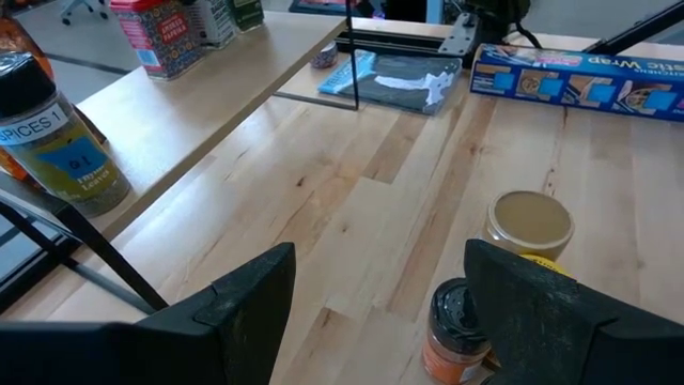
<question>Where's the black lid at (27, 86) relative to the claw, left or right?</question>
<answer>left</answer>
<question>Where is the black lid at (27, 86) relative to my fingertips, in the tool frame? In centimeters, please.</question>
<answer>18.7 cm left, 4.7 cm up and 10.3 cm forward</answer>
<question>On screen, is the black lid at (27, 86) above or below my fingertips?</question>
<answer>above</answer>
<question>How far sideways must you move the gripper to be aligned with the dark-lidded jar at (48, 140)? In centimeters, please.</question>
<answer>18.7 cm left</answer>
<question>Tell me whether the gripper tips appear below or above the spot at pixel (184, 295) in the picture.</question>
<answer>above</answer>
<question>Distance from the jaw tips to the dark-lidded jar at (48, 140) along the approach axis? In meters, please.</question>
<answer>0.106 m</answer>
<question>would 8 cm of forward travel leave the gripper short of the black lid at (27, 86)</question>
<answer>yes</answer>
